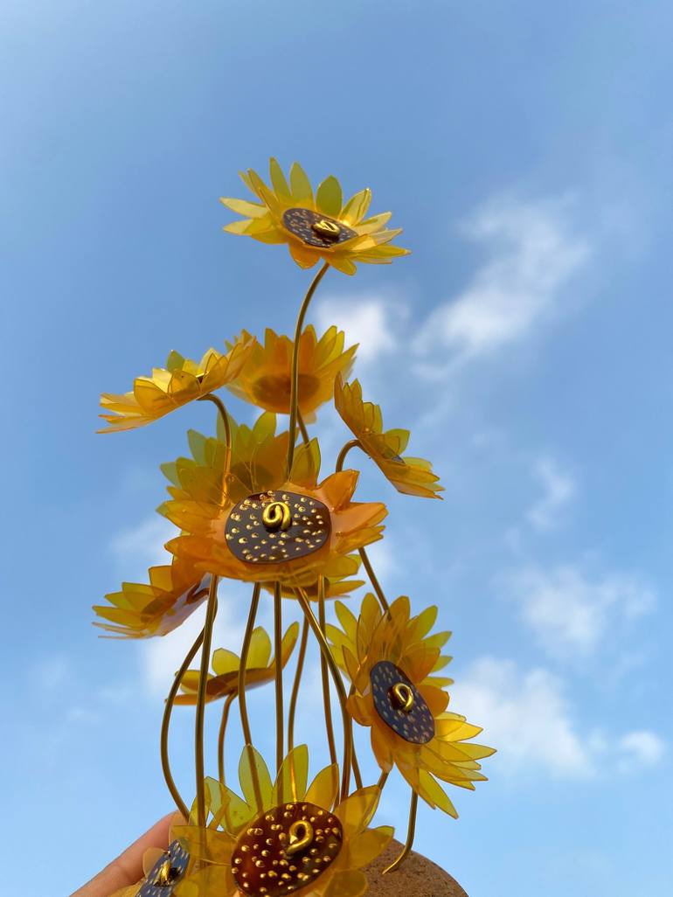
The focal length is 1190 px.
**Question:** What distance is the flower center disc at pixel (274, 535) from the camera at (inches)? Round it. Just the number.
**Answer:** 14

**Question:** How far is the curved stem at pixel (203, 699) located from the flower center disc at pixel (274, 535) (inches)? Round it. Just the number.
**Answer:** 2

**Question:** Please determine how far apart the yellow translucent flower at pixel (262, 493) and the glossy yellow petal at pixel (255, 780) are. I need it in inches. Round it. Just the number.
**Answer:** 3

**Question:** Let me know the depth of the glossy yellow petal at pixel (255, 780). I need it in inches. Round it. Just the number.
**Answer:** 14

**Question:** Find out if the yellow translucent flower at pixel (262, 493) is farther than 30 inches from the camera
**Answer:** No

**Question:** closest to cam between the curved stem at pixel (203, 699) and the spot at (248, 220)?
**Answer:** curved stem at pixel (203, 699)

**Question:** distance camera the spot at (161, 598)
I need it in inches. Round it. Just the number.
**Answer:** 15

